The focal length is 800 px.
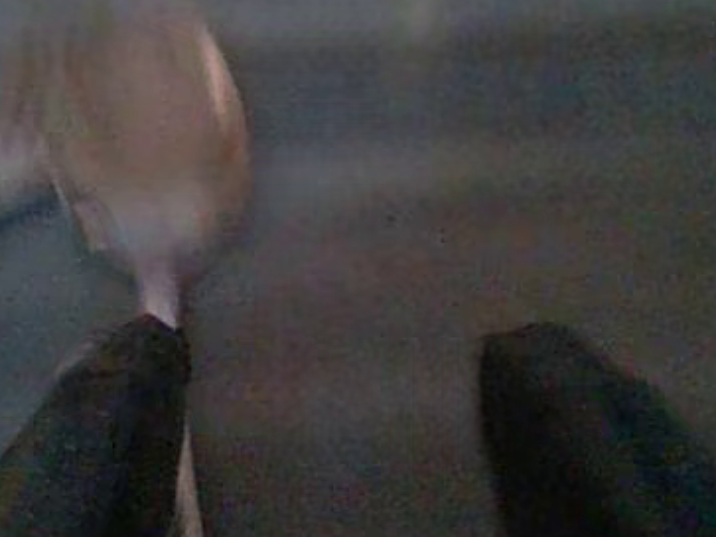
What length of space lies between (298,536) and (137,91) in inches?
4.01

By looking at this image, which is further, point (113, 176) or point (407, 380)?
point (113, 176)

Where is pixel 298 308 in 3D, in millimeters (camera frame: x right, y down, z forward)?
(-10, 7, 135)

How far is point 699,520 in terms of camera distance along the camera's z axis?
0.067 metres

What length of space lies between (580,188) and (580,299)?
0.087ft

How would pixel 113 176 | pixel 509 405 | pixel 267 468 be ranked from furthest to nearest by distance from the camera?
pixel 113 176 → pixel 267 468 → pixel 509 405

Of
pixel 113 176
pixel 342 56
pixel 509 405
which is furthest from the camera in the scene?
pixel 342 56

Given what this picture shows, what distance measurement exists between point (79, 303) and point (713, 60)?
142 millimetres

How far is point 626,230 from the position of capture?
0.151 m

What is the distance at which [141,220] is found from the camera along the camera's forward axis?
0.145 m

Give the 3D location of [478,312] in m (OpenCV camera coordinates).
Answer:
(0.020, 0.007, 0.137)

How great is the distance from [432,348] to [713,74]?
3.76 inches

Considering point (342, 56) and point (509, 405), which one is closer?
point (509, 405)

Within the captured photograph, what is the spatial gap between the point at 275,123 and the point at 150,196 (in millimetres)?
31

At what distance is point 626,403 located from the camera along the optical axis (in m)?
0.082

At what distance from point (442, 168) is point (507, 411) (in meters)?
0.076

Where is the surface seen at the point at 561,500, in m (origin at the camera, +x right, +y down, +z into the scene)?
(0.019, 0.022, 0.076)

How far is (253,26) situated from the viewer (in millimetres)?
184

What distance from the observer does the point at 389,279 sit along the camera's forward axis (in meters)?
0.140

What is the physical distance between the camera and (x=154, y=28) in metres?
0.182

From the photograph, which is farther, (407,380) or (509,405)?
(407,380)

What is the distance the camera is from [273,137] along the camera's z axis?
0.160 metres

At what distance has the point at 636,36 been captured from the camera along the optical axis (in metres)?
0.188
